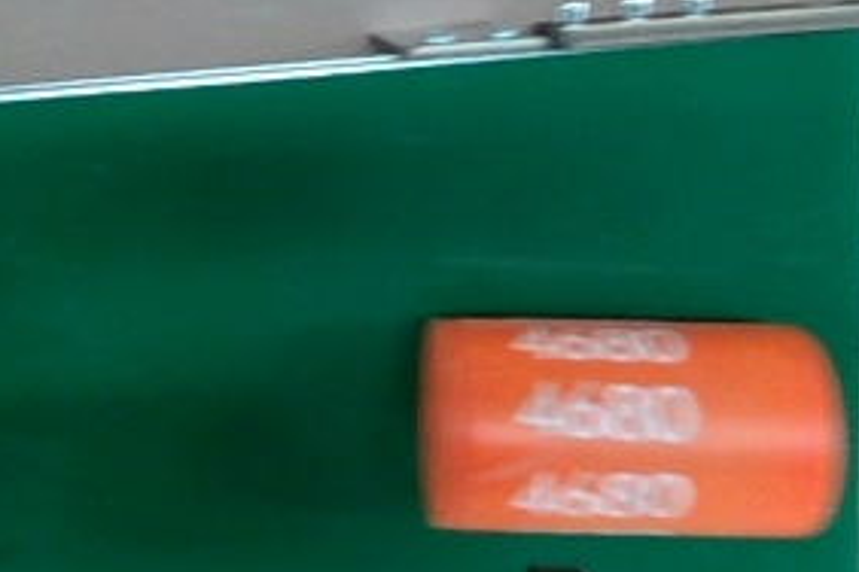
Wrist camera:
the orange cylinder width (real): 4.7 centimetres
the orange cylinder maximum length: 9.5 centimetres
